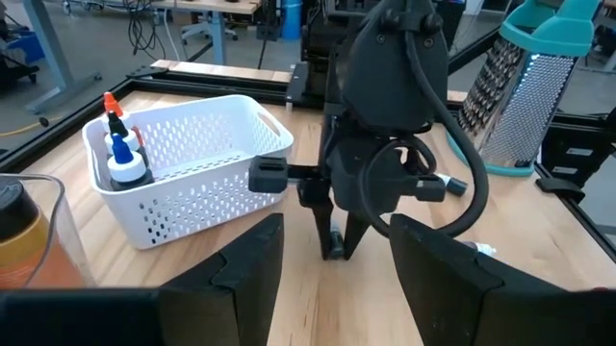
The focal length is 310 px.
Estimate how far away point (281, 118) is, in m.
0.559
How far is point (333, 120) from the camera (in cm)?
26.1
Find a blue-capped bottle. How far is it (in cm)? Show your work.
Pixel: (131, 174)
Edges: (120, 136), (133, 188)
Size in pixels = sqrt((133 - 120)^2 + (188 - 136)^2) = 54 px
True size: about 4.6 cm
Depth = focal length * true size / size in pixels = 310 * 4.6 / 54 = 26.4 cm
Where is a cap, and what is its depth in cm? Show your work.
Pixel: (17, 206)
Edges: (19, 182), (19, 233)
Size in pixels = 233 - 182 = 51 px
True size: about 3.4 cm
Depth = focal length * true size / size in pixels = 310 * 3.4 / 51 = 20.7 cm
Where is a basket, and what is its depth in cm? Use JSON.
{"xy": [204, 135], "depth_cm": 42.3}
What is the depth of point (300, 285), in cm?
29.6
